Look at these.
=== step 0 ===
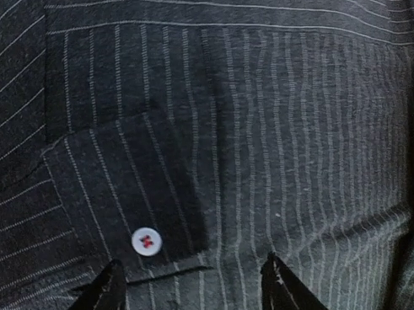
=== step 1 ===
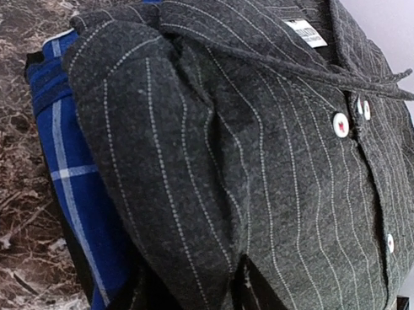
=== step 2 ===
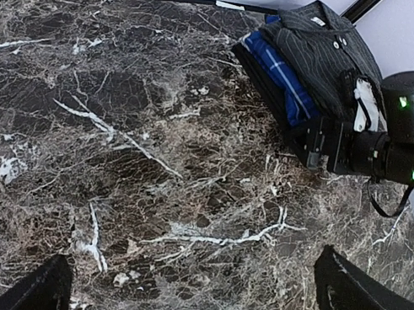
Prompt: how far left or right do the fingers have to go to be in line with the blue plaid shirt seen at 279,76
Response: Right by 12.3 cm

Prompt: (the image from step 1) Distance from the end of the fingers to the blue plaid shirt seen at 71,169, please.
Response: Around 5.5 cm

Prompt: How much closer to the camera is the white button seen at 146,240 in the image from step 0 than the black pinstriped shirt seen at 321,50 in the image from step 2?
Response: 25.7 cm

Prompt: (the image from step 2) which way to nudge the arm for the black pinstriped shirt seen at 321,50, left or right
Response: Right

